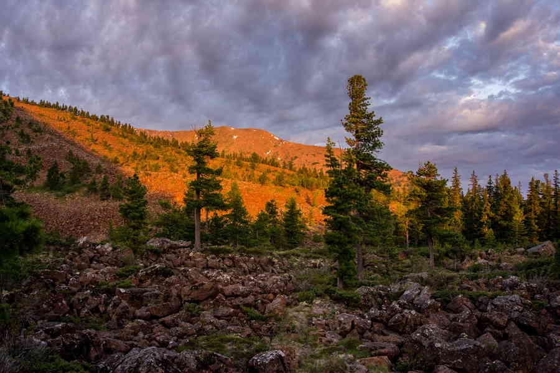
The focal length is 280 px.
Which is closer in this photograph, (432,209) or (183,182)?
(432,209)

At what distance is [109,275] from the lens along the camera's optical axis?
18297 mm

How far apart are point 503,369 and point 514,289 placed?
1128 cm

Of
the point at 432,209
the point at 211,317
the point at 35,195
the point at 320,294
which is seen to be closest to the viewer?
the point at 211,317

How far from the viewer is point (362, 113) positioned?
2523 centimetres

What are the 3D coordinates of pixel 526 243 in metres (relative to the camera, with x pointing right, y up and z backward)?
(41.66, -9.69, -47.19)

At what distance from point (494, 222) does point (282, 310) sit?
212 ft

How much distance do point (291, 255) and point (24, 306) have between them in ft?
98.8

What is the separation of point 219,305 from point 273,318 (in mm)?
3087

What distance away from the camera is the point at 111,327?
11742mm

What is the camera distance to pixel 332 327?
43.3 ft

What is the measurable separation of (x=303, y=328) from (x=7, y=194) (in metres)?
15.0

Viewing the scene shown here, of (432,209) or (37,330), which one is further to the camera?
(432,209)

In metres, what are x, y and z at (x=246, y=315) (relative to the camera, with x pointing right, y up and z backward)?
(-1.72, -6.53, -14.13)

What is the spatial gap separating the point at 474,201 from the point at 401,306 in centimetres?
6258

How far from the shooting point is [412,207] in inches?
1923

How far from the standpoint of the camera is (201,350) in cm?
853

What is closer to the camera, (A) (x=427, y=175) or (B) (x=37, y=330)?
(B) (x=37, y=330)

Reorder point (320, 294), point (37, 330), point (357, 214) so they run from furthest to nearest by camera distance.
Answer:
point (357, 214)
point (320, 294)
point (37, 330)

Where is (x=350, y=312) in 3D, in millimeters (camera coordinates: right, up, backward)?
(3900, -6940, -15391)

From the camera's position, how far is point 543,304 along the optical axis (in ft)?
41.4

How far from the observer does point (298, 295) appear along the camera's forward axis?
18.0 metres

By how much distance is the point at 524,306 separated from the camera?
42.1ft
